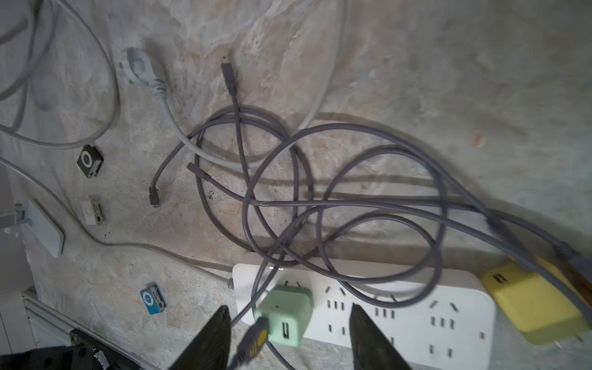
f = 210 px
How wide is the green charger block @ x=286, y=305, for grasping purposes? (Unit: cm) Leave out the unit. 5
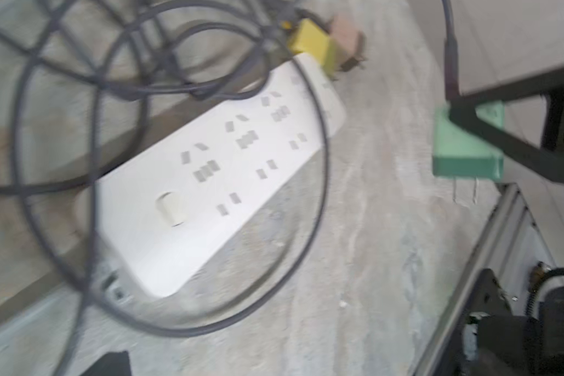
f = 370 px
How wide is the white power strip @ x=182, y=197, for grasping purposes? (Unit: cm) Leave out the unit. 7
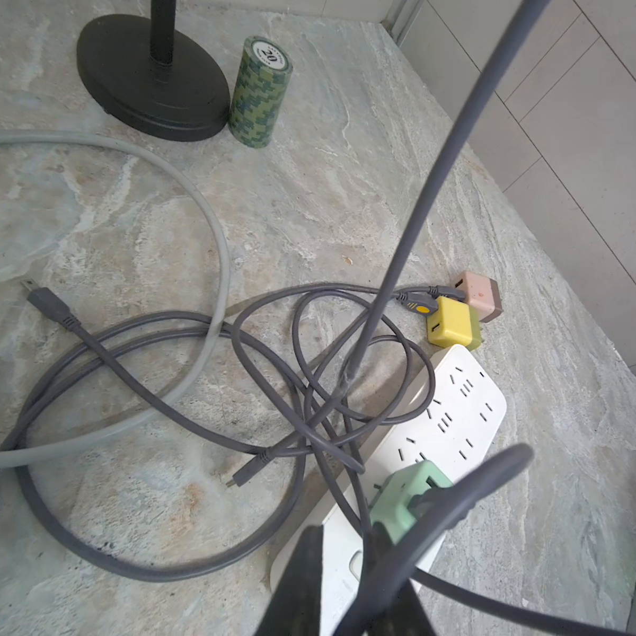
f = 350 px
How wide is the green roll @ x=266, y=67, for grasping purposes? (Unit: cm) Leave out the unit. 4
